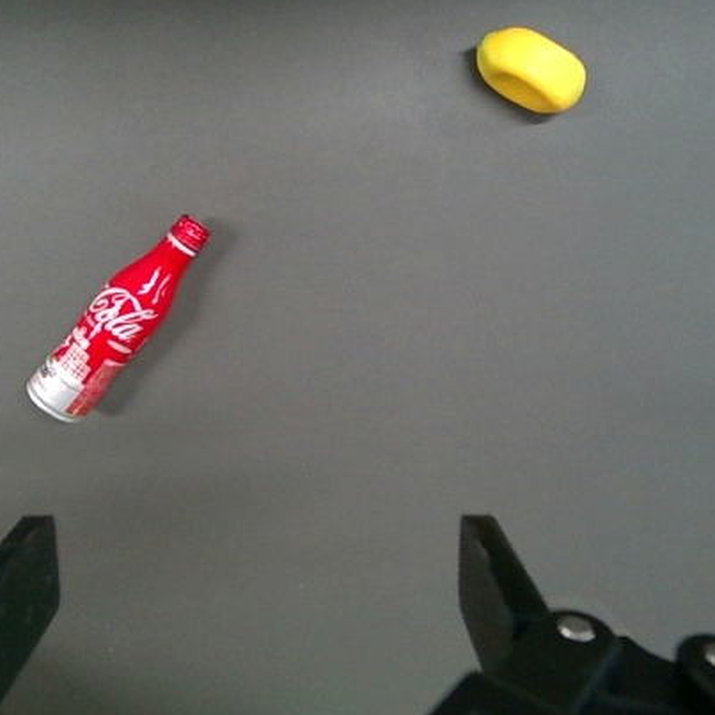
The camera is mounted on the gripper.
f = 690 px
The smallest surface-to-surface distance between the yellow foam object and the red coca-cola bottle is 243 mm.
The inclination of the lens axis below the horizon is 77 degrees.
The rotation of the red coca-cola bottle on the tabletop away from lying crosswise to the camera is 50 degrees.
